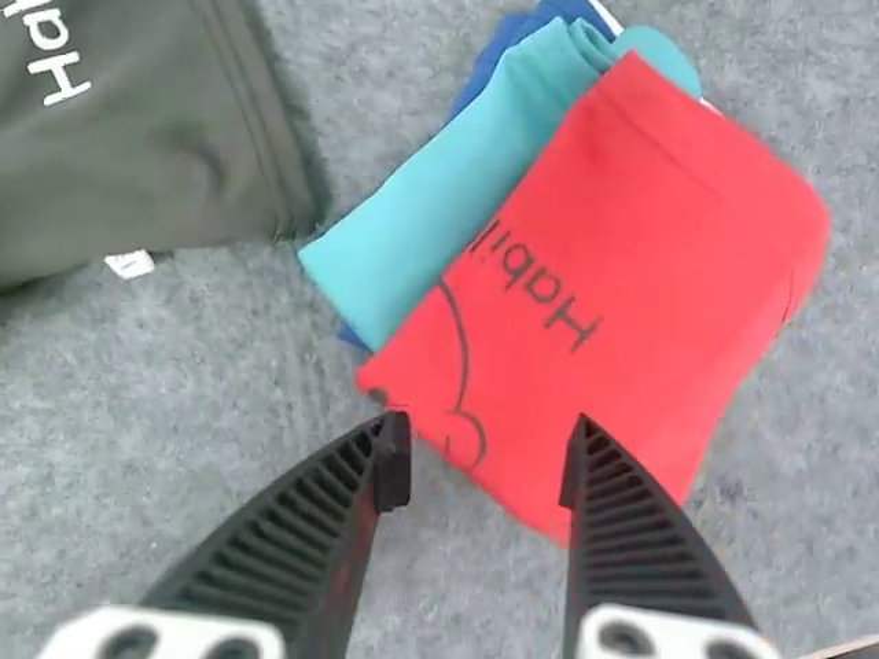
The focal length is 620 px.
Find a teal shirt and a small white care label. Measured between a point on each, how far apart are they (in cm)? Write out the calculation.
Teal shirt: at (382, 257), depth ≈ 24.9 cm
Small white care label: at (135, 264), depth ≈ 26.5 cm
Difference in the image plane ≈ 10.7 cm
Depth difference = 26.5 - 24.9 = 1.6 cm
Straight-line distance = sqrt(difference in the image plane^2 + depth difference^2) = sqrt(10.7^2 + 1.6^2) = 10.8 cm
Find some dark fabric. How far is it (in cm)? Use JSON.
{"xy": [147, 137], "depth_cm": 26.3}
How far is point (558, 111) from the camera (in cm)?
24.5
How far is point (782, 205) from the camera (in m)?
0.23
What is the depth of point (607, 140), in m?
0.23
